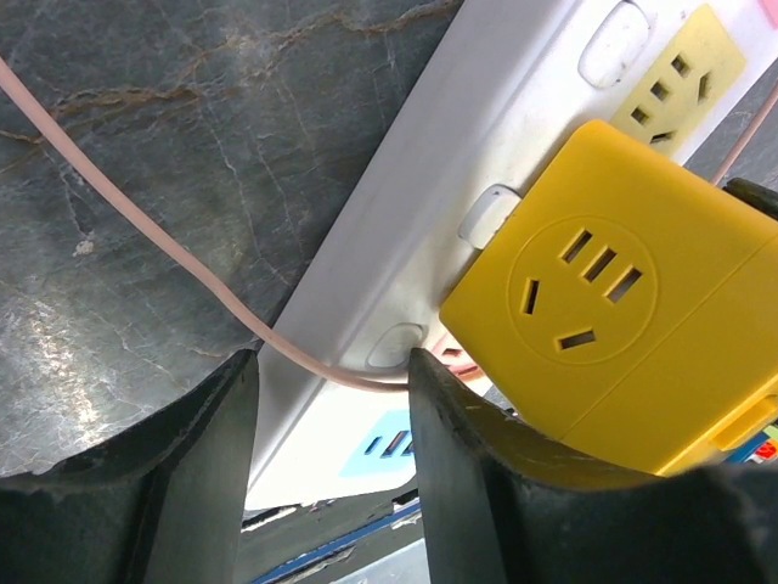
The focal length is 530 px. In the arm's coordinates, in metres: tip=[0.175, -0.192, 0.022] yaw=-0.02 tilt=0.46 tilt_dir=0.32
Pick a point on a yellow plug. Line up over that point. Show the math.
Yellow plug: pixel (641, 310)
Going straight down, the gripper lands at: (329, 359)
Offset right in the image ≈ 0.044 m
Offset up in the image ≈ 0.044 m
Image right, in the arm's axes = (cos(yaw), sin(yaw)) = (cos(-0.02), sin(-0.02)) = (1.000, -0.020)
Image up, in the arm's axes = (-sin(yaw), cos(yaw)) = (0.020, 1.000)
Move = offset right · image right + offset up · image up = 0.044 · (1.000, -0.020) + 0.044 · (0.020, 1.000) = (0.045, 0.043) m
Target = tip + move = (0.175, -0.192) + (0.045, 0.043) = (0.220, -0.149) m
Length of the move = √(0.045² + 0.043²) = 0.062 m
Already lined up (within 0.02 m)? 0.062 ≥ 0.02, so no
